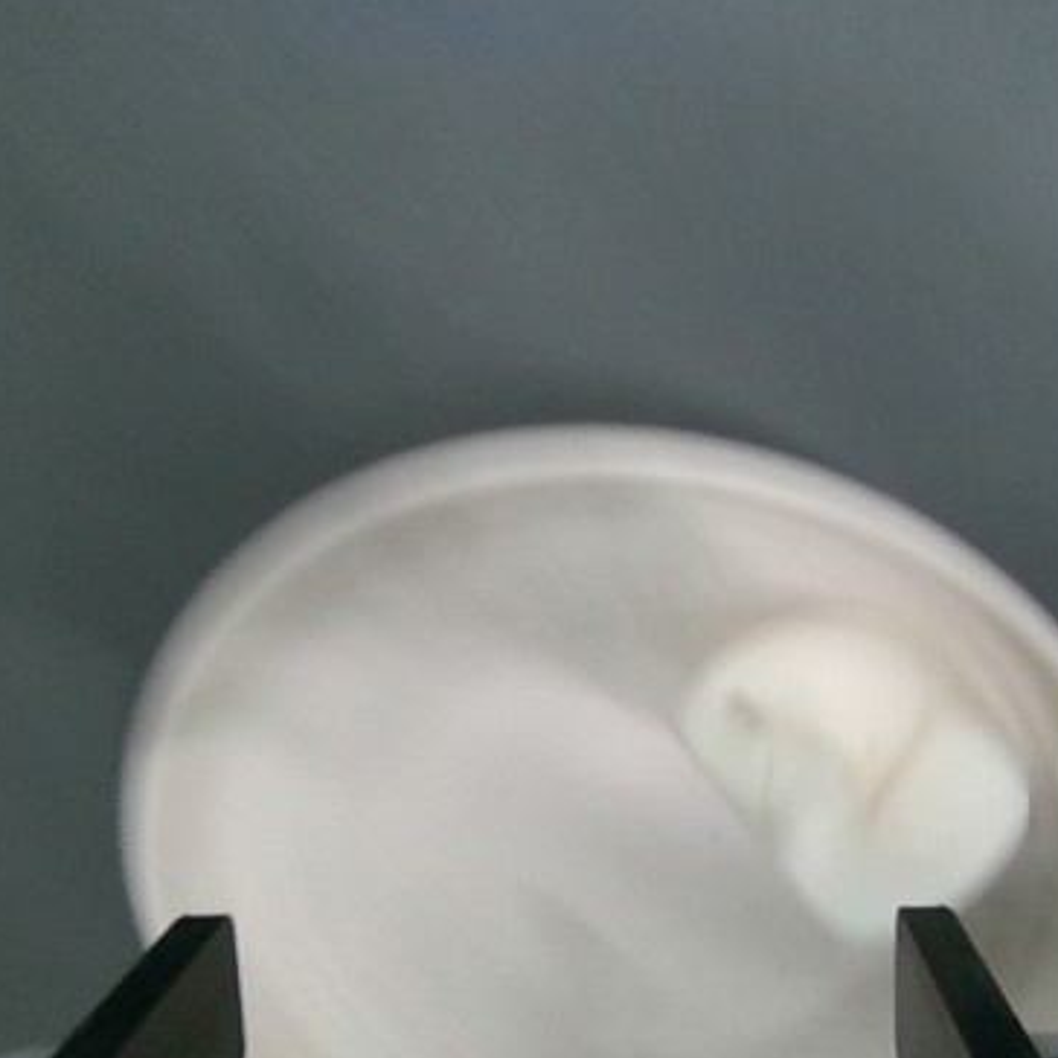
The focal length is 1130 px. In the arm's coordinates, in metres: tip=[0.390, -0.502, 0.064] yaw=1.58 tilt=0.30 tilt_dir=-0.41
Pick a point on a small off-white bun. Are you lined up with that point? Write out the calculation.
Small off-white bun: at (829, 733)
Where the gripper would land: (633, 744)
Offset right in the image ~ 0.039 m
Offset up in the image ~ 0.006 m
Image right, in the arm's axes = (cos(yaw), sin(yaw)) = (cos(1.58), sin(1.58)) = (-0.009, 1.000)
Image up, in the arm's axes = (-sin(yaw), cos(yaw)) = (-1.000, -0.009)
Move = offset right * image right + offset up * image up = 0.039 * (-0.009, 1.000) + 0.006 * (-1.000, -0.009) = (-0.006, 0.039) m
New position = tip + move = (0.390, -0.502) + (-0.006, 0.039) = (0.384, -0.463) m
Distance to move = sqrt((-0.006)**2 + 0.039**2) = 0.039 m
Lined up (within 0.02 m)? 0.039 >= 0.02, so no
